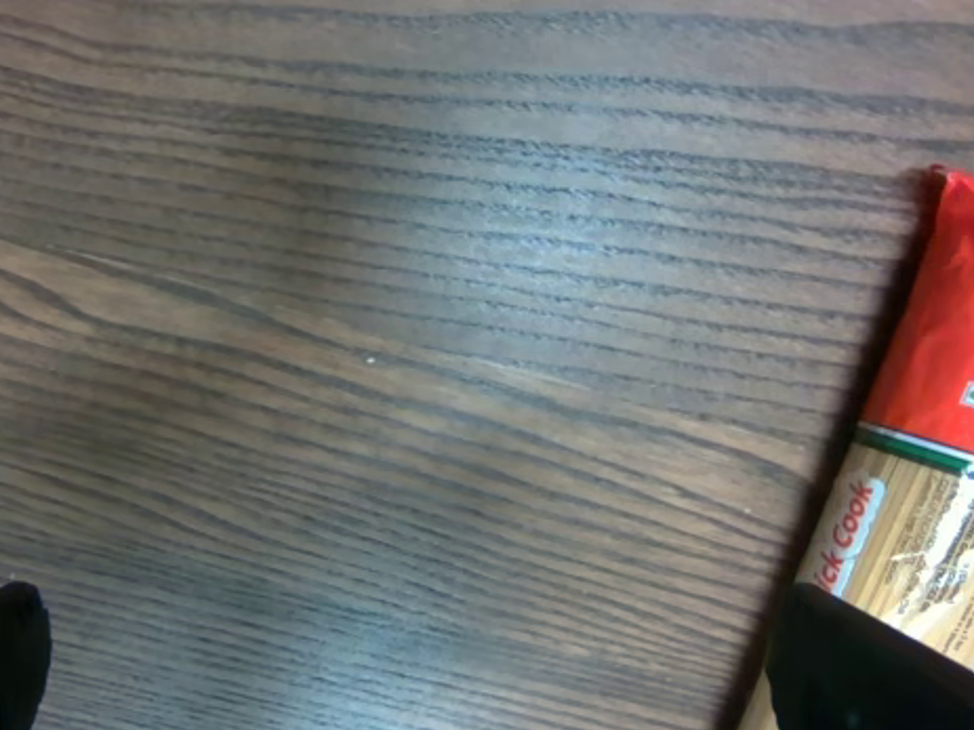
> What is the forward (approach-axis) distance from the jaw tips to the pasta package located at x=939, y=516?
0.064m.
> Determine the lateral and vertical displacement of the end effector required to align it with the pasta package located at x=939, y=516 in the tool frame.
0.134m right, 0.031m down.
